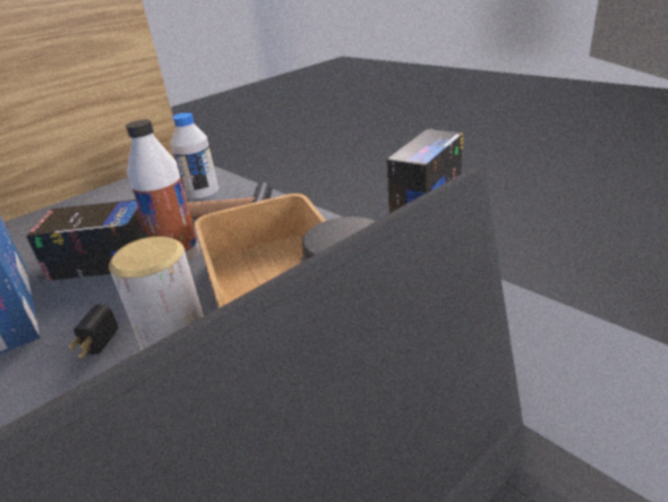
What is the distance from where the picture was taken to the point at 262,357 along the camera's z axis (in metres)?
0.233

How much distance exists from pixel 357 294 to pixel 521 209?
2.570 metres

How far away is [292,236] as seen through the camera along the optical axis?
702mm

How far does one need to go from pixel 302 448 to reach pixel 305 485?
21 millimetres

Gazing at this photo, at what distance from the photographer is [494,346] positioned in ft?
1.166

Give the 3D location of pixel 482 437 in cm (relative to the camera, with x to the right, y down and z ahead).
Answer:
(10.6, 13.3, 36.0)

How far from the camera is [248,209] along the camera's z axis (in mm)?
660

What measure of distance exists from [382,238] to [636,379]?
0.308 m

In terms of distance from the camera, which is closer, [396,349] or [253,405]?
[253,405]

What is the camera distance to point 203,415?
21.7cm

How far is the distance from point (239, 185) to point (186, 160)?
10.3 centimetres

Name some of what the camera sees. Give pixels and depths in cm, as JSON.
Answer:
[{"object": "box", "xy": [84, 238], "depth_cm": 63.7}, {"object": "can", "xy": [155, 288], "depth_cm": 44.0}, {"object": "bottle", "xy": [193, 158], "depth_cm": 81.5}]

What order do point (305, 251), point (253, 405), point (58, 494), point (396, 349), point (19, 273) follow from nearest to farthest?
point (58, 494), point (253, 405), point (396, 349), point (305, 251), point (19, 273)

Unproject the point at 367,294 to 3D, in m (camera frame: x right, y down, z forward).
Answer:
(0.018, 0.023, 0.271)

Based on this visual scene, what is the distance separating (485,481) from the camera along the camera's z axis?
356mm

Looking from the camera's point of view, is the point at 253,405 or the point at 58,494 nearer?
the point at 58,494

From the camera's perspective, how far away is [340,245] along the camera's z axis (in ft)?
0.848

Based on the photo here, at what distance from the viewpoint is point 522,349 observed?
0.479m
